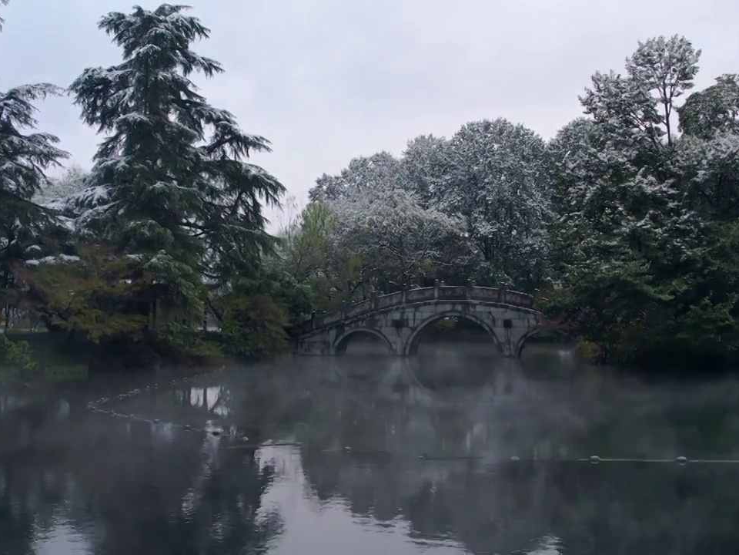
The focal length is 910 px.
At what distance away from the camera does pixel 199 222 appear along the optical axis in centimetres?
3554

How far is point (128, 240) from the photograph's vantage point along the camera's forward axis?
3100cm

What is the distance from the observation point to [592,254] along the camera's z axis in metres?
32.7

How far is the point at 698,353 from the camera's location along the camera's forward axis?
1238 inches

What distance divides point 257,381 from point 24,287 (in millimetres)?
8357

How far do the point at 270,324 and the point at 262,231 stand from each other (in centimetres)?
387

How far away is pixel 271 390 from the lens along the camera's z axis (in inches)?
1067

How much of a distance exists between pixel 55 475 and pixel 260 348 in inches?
887

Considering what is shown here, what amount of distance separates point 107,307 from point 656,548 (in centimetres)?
2376

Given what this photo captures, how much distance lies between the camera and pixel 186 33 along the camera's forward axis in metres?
32.7

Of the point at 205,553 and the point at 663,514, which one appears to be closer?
the point at 205,553

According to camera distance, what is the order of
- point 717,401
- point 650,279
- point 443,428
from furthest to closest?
point 650,279 → point 717,401 → point 443,428

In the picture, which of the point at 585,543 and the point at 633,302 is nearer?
the point at 585,543

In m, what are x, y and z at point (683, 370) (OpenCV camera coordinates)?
(10.96, 3.24, 32.03)

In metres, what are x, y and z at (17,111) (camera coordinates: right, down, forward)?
(-11.61, -5.47, 29.80)

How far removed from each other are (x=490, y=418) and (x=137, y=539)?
12.0 m

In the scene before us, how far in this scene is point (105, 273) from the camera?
29.6m

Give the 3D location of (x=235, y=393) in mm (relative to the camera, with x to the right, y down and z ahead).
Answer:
(-3854, 3322, 26045)

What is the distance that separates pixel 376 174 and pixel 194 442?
41123 mm

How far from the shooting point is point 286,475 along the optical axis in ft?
46.9

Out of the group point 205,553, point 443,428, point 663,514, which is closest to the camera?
point 205,553

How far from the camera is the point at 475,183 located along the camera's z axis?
47.9 metres
